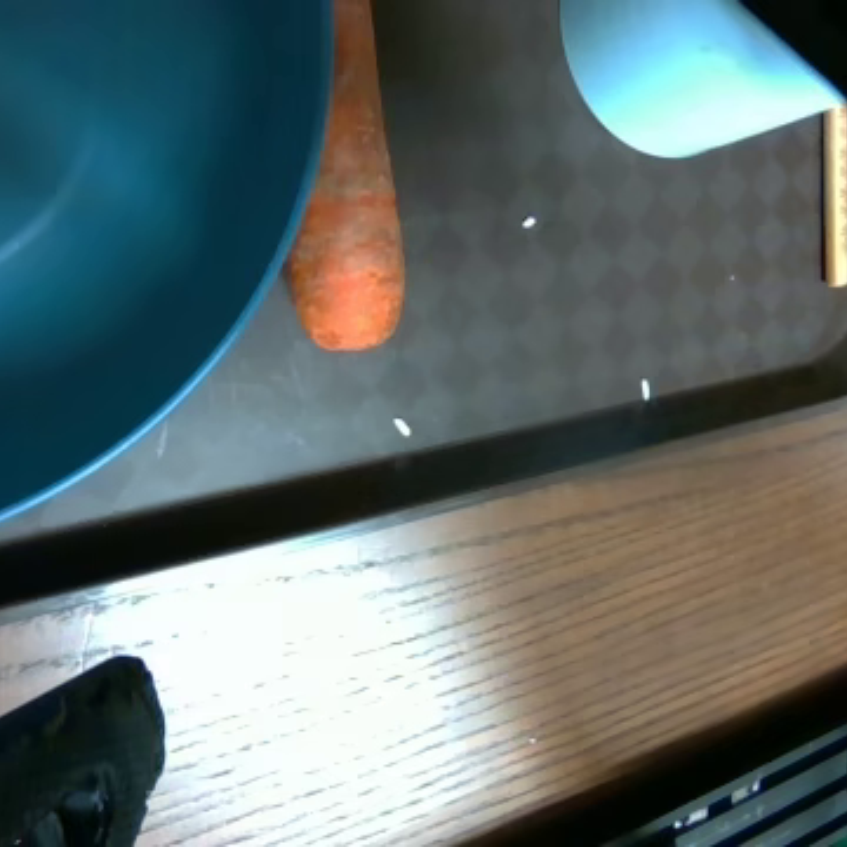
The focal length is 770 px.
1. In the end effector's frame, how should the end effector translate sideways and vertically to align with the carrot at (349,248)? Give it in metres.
left by 0.037, up by 0.032
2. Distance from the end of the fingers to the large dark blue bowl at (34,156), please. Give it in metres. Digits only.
0.159
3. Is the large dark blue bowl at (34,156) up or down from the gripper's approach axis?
up
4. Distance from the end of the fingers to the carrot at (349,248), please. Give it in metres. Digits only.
0.115
